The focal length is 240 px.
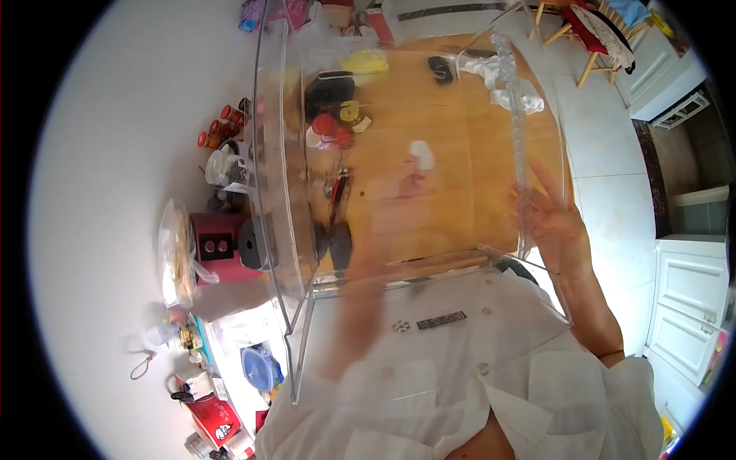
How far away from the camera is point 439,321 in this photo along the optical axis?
0.800 ft

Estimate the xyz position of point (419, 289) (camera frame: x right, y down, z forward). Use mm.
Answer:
(45, 76, 324)

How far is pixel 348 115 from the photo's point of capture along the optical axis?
2.012 feet

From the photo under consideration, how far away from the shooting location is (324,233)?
721 mm

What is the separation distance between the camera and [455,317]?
24.6cm

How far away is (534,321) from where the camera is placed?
0.717 ft

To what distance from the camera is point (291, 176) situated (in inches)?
27.31

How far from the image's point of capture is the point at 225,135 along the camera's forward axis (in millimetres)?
810

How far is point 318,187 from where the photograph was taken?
2.383 feet

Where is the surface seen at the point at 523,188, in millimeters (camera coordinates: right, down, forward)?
(167, -57, 249)

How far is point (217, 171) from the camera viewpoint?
1.781 feet

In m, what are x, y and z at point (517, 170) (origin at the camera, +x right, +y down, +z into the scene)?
(0.160, -0.080, 0.249)
